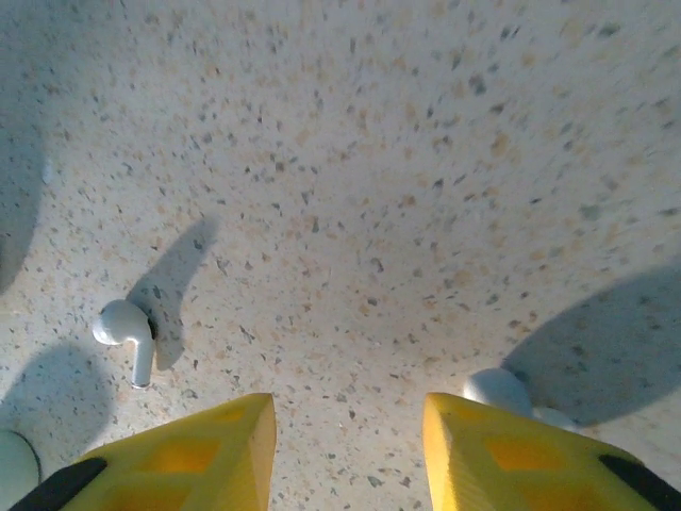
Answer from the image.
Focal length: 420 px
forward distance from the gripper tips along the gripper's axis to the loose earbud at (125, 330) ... 4.9 cm
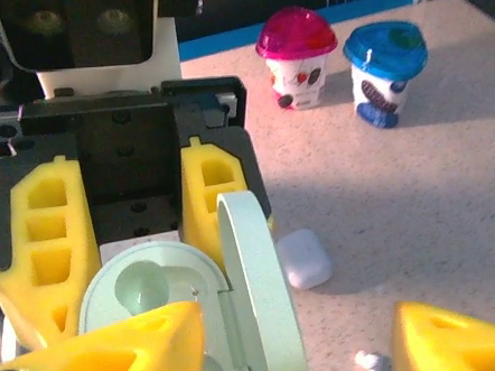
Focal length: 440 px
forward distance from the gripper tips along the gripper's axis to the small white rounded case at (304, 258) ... 26.4 cm
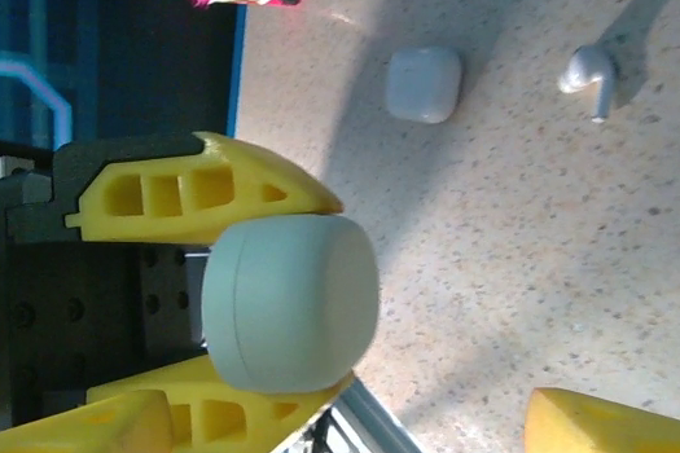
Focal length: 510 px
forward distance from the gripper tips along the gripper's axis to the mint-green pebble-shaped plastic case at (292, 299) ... 2.0 cm
